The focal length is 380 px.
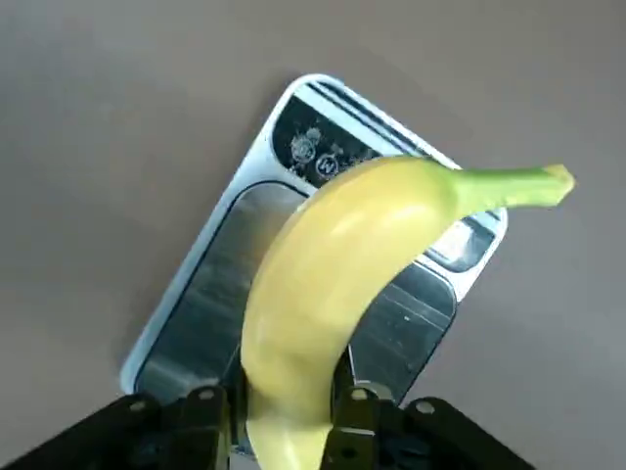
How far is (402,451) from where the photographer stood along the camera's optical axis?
98 millimetres

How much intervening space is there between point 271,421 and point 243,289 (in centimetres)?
8.1

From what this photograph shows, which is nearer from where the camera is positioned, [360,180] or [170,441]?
[170,441]

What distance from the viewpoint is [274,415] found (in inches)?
5.10

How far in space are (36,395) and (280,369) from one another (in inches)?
7.20

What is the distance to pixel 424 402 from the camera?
4.07 inches

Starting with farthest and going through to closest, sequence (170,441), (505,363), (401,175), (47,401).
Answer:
(505,363) > (47,401) > (401,175) > (170,441)

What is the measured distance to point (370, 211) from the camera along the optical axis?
10.8cm

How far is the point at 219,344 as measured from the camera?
203 millimetres

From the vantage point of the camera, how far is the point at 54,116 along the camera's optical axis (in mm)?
192

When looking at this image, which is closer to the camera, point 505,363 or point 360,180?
point 360,180

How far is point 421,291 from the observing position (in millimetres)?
197

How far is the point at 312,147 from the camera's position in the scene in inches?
7.54

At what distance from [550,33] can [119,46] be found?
0.239 meters

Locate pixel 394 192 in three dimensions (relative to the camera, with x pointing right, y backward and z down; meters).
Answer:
(0.023, -0.109, -0.014)

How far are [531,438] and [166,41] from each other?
0.350 m

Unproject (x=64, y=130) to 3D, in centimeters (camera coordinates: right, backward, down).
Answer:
(-12.9, -19.3, -5.6)
